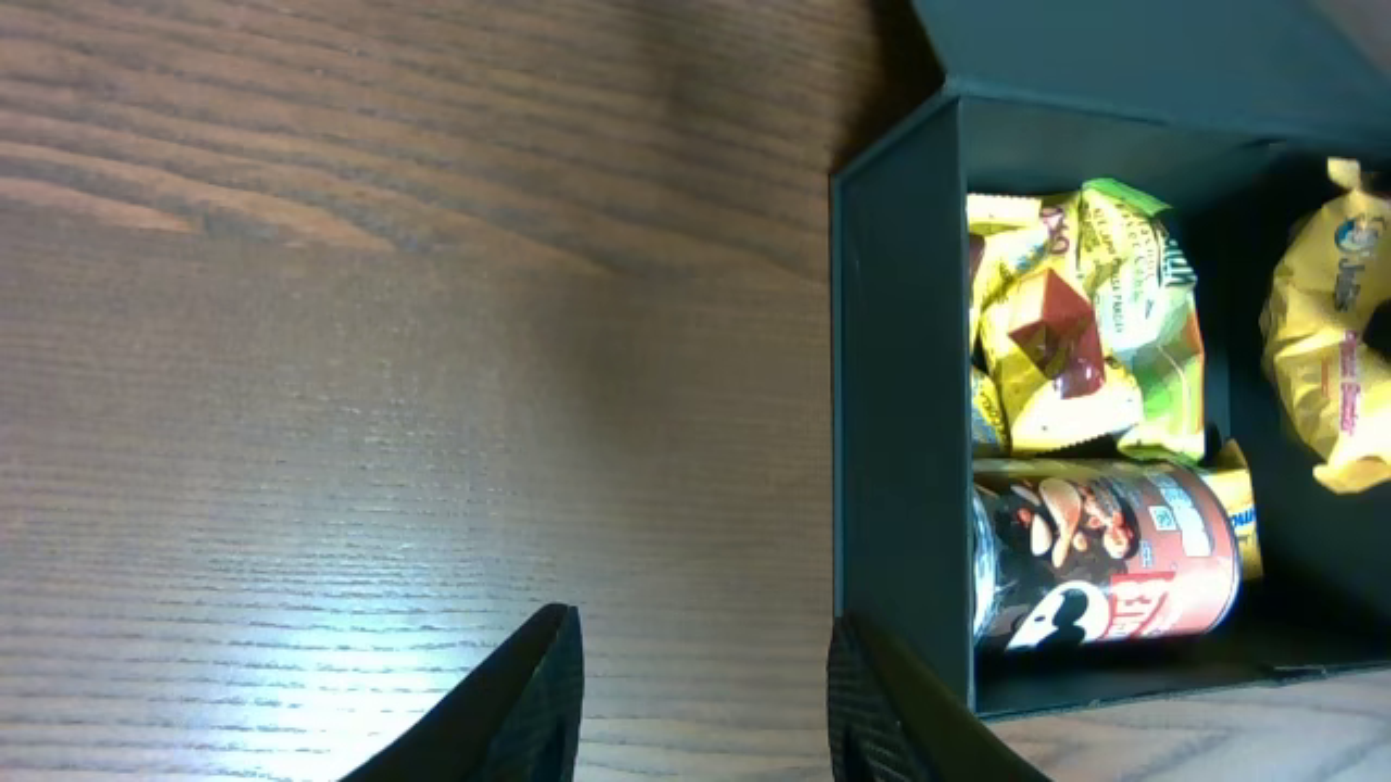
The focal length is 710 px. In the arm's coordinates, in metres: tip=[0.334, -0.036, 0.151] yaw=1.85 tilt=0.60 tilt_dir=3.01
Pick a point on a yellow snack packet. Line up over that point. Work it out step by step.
Yellow snack packet: at (1331, 372)
Where the gripper would land: (580, 523)
Error right in the image ≈ 0.232 m
Error up in the image ≈ 0.054 m
Image right, in the arm's axes = (cos(yaw), sin(yaw)) = (cos(1.85), sin(1.85)) = (-0.276, 0.961)
Image up, in the arm's axes = (-sin(yaw), cos(yaw)) = (-0.961, -0.276)
Move = error right × image right + error up × image up = 0.232 × (-0.276, 0.961) + 0.054 × (-0.961, -0.276) = (-0.116, 0.208) m
Target = tip + move = (0.334, -0.036) + (-0.116, 0.208) = (0.218, 0.172) m
Length of the move = √((-0.116)² + 0.208²) = 0.238 m
Lined up to begin with (within 0.02 m)? 0.238 ≥ 0.02, so no
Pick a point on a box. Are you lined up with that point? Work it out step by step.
Box: at (1196, 98)
Where the gripper would land: (580, 523)
Error right in the image ≈ 0.188 m
Error up in the image ≈ 0.144 m
Image right, in the arm's axes = (cos(yaw), sin(yaw)) = (cos(1.85), sin(1.85)) = (-0.276, 0.961)
Image up, in the arm's axes = (-sin(yaw), cos(yaw)) = (-0.961, -0.276)
Move = error right × image right + error up × image up = 0.188 × (-0.276, 0.961) + 0.144 × (-0.961, -0.276) = (-0.190, 0.141) m
Target = tip + move = (0.334, -0.036) + (-0.190, 0.141) = (0.144, 0.105) m
Length of the move = √((-0.190)² + 0.141²) = 0.237 m
Lined up (within 0.02 m)? 0.237 ≥ 0.02, so no
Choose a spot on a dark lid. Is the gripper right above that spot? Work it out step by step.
Dark lid: at (1252, 66)
Where the gripper would land: (580, 523)
Error right in the image ≈ 0.225 m
Error up in the image ≈ 0.165 m
Image right, in the arm's axes = (cos(yaw), sin(yaw)) = (cos(1.85), sin(1.85)) = (-0.276, 0.961)
Image up, in the arm's axes = (-sin(yaw), cos(yaw)) = (-0.961, -0.276)
Move = error right × image right + error up × image up = 0.225 × (-0.276, 0.961) + 0.165 × (-0.961, -0.276) = (-0.221, 0.171) m
Target = tip + move = (0.334, -0.036) + (-0.221, 0.171) = (0.113, 0.135) m
Length of the move = √((-0.221)² + 0.171²) = 0.279 m
Lined up (within 0.02 m)? 0.279 ≥ 0.02, so no
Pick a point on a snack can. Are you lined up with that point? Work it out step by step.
Snack can: at (1109, 561)
Where the gripper would land: (580, 523)
Error right in the image ≈ 0.155 m
Error up in the image ≈ -0.007 m
Image right, in the arm's axes = (cos(yaw), sin(yaw)) = (cos(1.85), sin(1.85)) = (-0.276, 0.961)
Image up, in the arm's axes = (-sin(yaw), cos(yaw)) = (-0.961, -0.276)
Move = error right × image right + error up × image up = 0.155 × (-0.276, 0.961) + (-0.007) × (-0.961, -0.276) = (-0.036, 0.151) m
Target = tip + move = (0.334, -0.036) + (-0.036, 0.151) = (0.298, 0.115) m
Length of the move = √((-0.036)² + 0.151²) = 0.155 m
Lined up (within 0.02 m)? 0.155 ≥ 0.02, so no
